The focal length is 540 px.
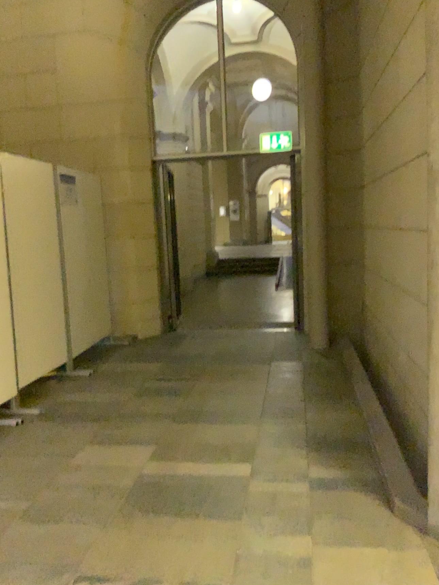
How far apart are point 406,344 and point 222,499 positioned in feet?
4.48

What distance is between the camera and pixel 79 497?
8.85ft

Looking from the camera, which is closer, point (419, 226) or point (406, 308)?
point (419, 226)

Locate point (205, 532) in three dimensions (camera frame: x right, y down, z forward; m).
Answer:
(-0.06, 1.03, 2.35)

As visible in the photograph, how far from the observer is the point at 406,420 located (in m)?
3.16

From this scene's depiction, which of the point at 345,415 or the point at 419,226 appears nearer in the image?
the point at 419,226

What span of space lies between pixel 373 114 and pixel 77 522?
346cm

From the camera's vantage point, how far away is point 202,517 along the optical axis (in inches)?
97.2

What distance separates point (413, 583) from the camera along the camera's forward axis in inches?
78.2

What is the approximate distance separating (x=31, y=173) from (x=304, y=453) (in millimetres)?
3100

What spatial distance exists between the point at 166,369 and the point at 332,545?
2.91m

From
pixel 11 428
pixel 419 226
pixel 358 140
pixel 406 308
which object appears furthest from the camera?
pixel 358 140

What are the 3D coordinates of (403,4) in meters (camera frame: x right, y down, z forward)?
(1.07, -1.66, 3.14)

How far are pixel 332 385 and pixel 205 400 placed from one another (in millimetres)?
1088

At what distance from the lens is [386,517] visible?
242 centimetres

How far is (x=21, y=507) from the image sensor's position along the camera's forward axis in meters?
2.62

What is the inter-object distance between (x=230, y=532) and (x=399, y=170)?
7.40ft

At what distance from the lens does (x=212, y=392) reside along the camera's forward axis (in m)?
4.29

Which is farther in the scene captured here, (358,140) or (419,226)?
(358,140)

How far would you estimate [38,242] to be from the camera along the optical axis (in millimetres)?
4531

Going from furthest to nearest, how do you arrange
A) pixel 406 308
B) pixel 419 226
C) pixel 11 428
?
pixel 11 428, pixel 406 308, pixel 419 226

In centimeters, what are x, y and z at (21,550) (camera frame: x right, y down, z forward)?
(-82, 107, 227)

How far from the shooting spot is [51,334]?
15.8ft
